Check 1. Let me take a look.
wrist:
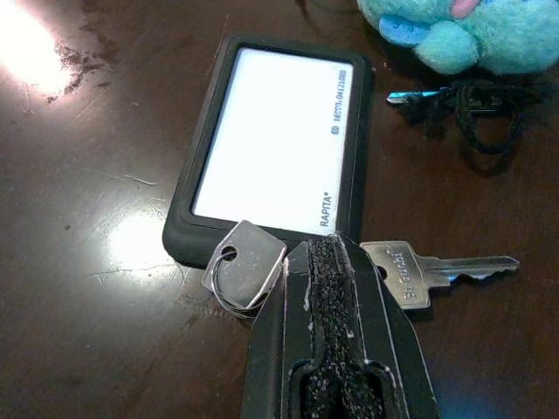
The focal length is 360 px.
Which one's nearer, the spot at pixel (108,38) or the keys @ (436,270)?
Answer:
When the spot at pixel (108,38) and the keys @ (436,270) are compared by distance to the camera, the closer is the keys @ (436,270).
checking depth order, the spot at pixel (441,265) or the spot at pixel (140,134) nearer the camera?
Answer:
Between the spot at pixel (441,265) and the spot at pixel (140,134), the lens is nearest to the spot at pixel (441,265).
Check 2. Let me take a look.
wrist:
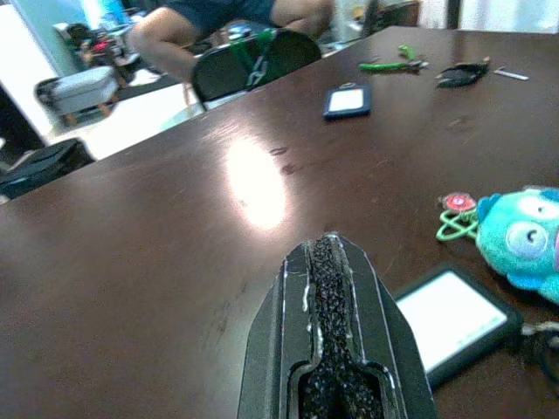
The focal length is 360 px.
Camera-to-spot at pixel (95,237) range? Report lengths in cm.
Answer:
Seen from the camera, the spot at pixel (95,237) lies at a depth of 41.9 centimetres.
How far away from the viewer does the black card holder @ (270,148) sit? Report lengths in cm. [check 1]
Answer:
The z-distance from the camera to the black card holder @ (270,148) is 13.7 centimetres.
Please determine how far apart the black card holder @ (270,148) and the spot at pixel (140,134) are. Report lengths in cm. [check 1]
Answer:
distance from the black card holder @ (270,148) to the spot at pixel (140,134) is roughly 5.3 centimetres
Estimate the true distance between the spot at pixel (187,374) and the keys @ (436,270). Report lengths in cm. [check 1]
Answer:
Measured point to point, the spot at pixel (187,374) and the keys @ (436,270) are 8.6 centimetres apart.
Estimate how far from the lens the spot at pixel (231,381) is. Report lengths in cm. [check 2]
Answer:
From the lens, the spot at pixel (231,381) is about 22.2 centimetres away.
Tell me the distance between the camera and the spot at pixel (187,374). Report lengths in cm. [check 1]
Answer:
The distance from the camera to the spot at pixel (187,374) is 10.6 centimetres.
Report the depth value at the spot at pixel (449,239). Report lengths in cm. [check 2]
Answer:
The distance between the lens and the spot at pixel (449,239) is 26.7 centimetres.
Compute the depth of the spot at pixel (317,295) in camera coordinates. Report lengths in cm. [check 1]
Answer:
The spot at pixel (317,295) sits 7.5 centimetres from the camera.
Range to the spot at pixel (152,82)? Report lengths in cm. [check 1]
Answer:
Seen from the camera, the spot at pixel (152,82) lies at a depth of 15.5 centimetres.
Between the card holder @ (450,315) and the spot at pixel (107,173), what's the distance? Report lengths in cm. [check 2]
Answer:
The card holder @ (450,315) and the spot at pixel (107,173) sit about 55.3 centimetres from each other.
